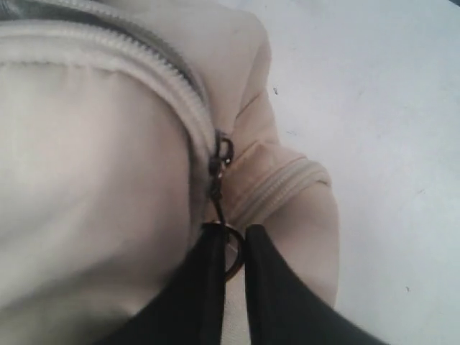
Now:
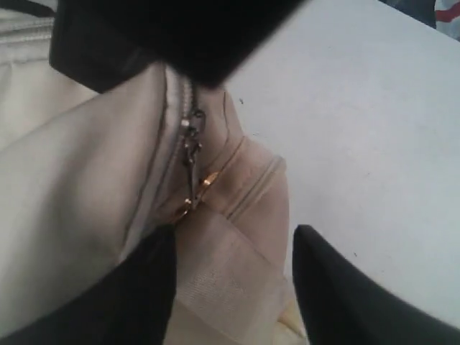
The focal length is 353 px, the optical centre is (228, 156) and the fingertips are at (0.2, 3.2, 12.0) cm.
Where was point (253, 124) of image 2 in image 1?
[288, 121]
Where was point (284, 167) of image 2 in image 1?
[328, 182]
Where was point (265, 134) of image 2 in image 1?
[302, 133]
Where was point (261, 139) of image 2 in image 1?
[297, 143]
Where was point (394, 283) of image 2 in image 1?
out of view
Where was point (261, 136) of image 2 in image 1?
[297, 136]
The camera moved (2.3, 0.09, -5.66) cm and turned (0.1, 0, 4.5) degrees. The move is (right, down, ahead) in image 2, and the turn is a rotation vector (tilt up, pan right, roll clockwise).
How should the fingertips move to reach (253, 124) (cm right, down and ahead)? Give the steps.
Same point in image 1: (288, 121)
Lens distortion: small
With the camera's turn undone = (288, 121) rotated by (-0.1, 0, -4.5) degrees = (285, 117)
Parallax in x = 285 − 253 = 32 px
Pixels from centre = 285 − 228 = 57 px
Depth = (focal length × move right − pixels from centre × move ahead) ÷ parallax = (353 × 2.3 − 57 × (-5.66)) ÷ 32 = (811.9 − (-322.62)) ÷ 32 = 1134.52 ÷ 32 = 35.5 cm
Right of the camera = (x − centre x) × depth ÷ focal length = (253 − 228) × 35.5 ÷ 353 = 2.5 cm
Down from the camera = (y − centre y) × depth ÷ focal length = (124 − 156) × 35.5 ÷ 353 = -3.2 cm
From the fingertips = (right, down, depth) − fingertips = (2.5, -3.2, 35.5) − (0.2, 3.2, 12.0) = (2.3, -6.4, 23.5) cm
If I closed now, would that point be between the fingertips? no
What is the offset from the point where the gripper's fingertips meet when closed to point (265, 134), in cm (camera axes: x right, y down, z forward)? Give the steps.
Same point in image 1: (302, 133)
Lens distortion: small
With the camera's turn undone = (302, 133) rotated by (-0.1, 0, -4.5) degrees = (300, 128)
Parallax in x = 300 − 265 = 35 px
Pixels from centre = 300 − 228 = 72 px
Depth = (focal length × move right − pixels from centre × move ahead) ÷ parallax = (353 × 2.3 − 72 × (-5.66)) ÷ 35 = (811.9 − (-407.52)) ÷ 35 = 1219.42 ÷ 35 = 34.8 cm
Right of the camera = (x − centre x) × depth ÷ focal length = (265 − 228) × 34.8 ÷ 353 = 3.6 cm
Down from the camera = (y − centre y) × depth ÷ focal length = (134 − 156) × 34.8 ÷ 353 = -2.2 cm
From the fingertips = (right, down, depth) − fingertips = (3.6, -2.2, 34.8) − (0.2, 3.2, 12.0) = (3.4, -5.4, 22.8) cm
If I closed now, would that point be between the fingertips? no
